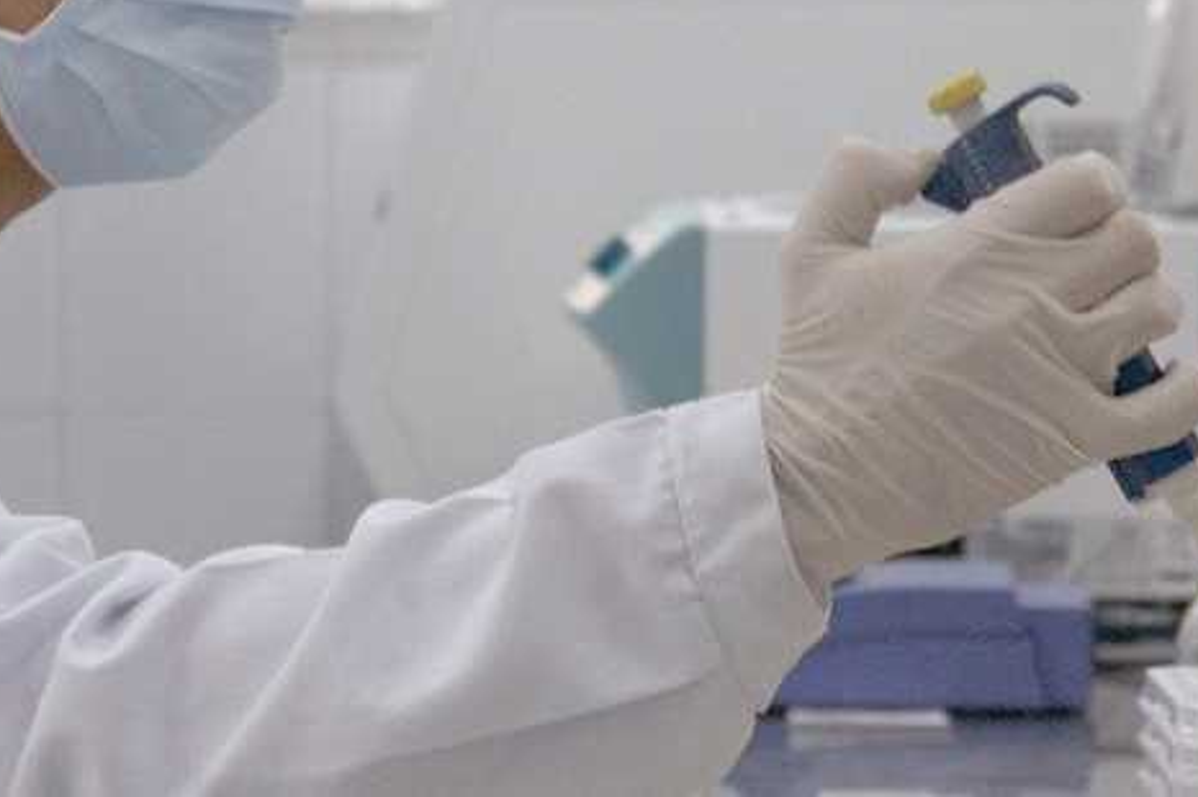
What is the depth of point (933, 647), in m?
2.018
